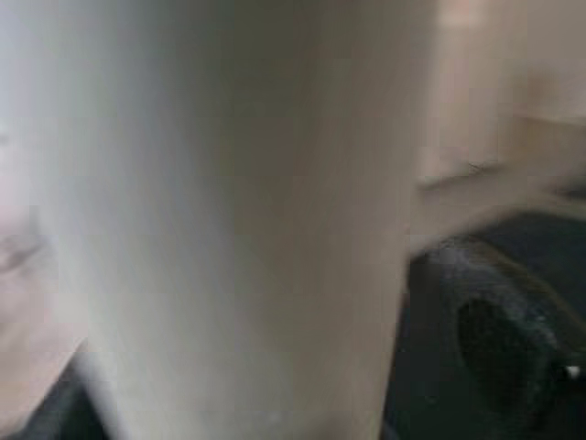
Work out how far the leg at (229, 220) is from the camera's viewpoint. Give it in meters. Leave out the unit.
0.054
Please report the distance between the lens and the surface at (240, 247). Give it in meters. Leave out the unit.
0.086
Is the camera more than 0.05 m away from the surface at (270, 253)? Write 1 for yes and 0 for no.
1
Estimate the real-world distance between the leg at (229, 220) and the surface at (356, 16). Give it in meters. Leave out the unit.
0.039
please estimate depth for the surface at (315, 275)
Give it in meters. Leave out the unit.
0.064
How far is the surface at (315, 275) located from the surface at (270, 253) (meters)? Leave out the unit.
0.017
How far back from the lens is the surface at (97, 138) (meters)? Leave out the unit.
0.062
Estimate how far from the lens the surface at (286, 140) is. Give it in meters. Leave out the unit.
0.047
